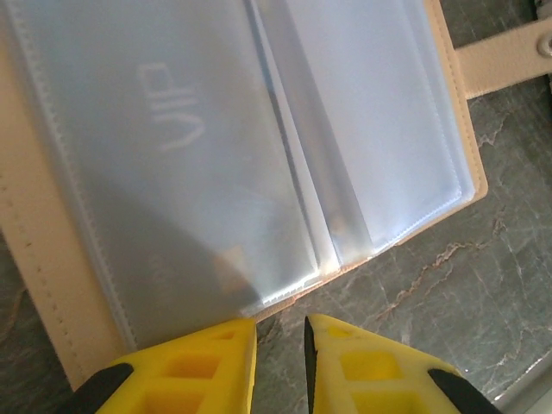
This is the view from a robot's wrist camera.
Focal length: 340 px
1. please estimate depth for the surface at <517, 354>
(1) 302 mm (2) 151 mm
2
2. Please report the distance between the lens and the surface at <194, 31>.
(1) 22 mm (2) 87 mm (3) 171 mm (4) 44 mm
2
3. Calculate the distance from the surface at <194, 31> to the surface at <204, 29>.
3 mm.
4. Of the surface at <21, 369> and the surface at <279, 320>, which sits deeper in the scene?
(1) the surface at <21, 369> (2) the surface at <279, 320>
2
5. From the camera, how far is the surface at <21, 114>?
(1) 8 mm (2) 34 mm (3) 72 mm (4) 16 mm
3
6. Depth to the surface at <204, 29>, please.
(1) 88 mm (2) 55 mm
1
